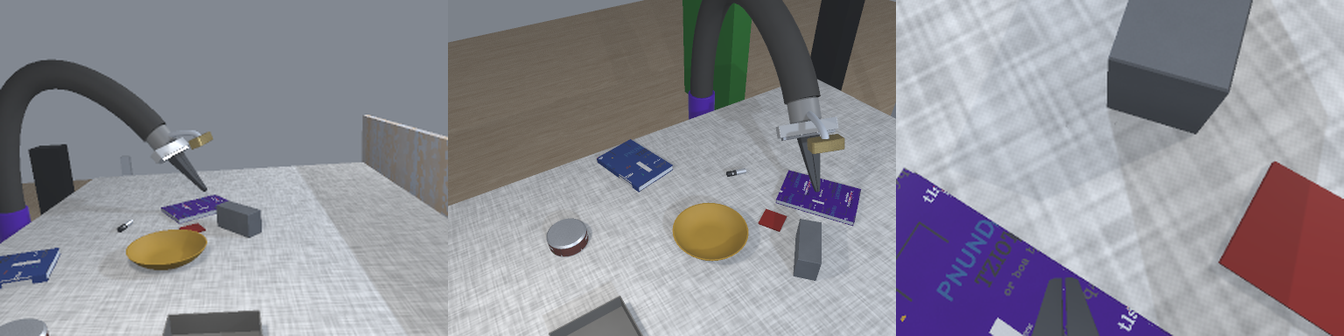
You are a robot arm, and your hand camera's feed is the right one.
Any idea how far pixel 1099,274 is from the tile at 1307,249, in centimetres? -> 8.5
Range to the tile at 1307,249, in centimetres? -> 18.7
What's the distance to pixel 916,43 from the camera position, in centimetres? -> 20.1
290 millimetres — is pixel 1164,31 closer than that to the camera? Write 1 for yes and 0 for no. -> 1
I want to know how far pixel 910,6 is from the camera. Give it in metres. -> 0.204
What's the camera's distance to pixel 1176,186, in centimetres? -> 19.3
